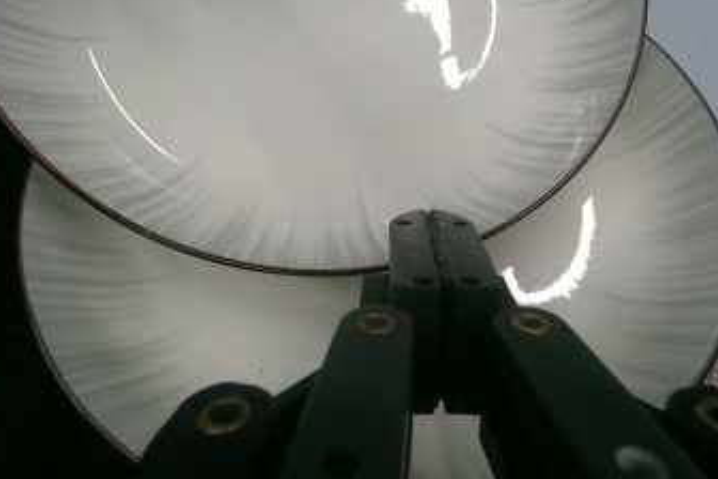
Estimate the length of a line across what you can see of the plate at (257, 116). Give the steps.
Real size: about 15.3 cm
Edge pixels: (16, 128), (605, 128)
Apparent size = 605 - 16 = 589 px
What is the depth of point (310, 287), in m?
0.138
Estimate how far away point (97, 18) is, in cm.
13.6
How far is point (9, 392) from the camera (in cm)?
19.3
